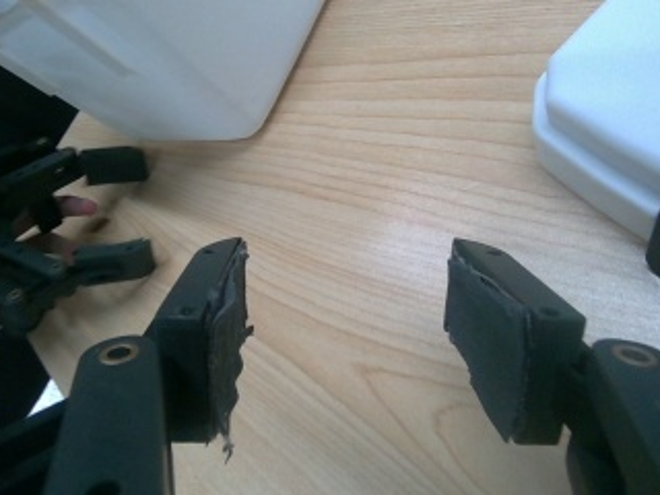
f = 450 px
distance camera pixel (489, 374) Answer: 8 cm
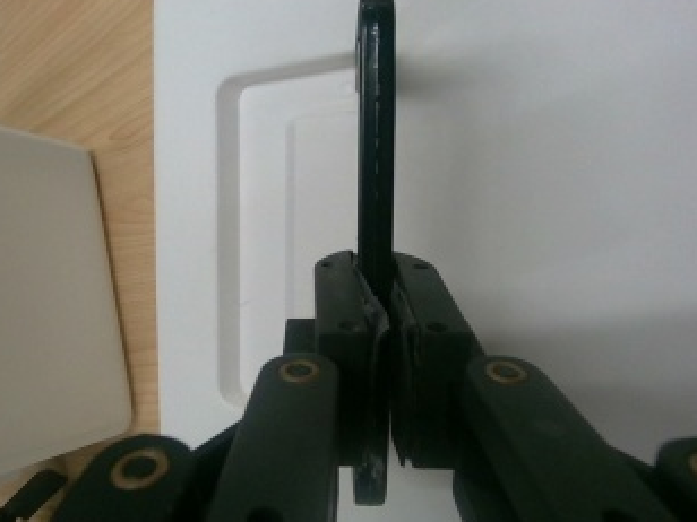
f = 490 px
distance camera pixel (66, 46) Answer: 39 cm
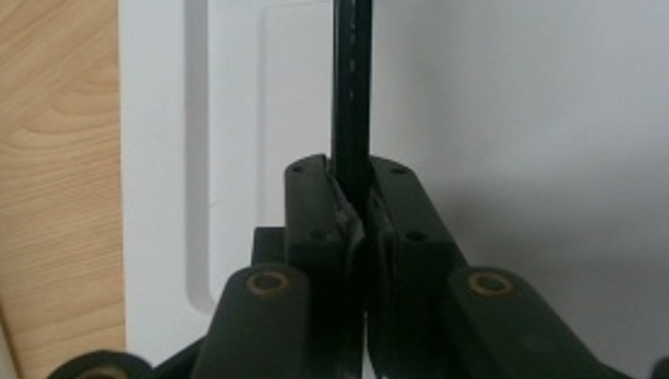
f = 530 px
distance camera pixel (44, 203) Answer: 27 cm
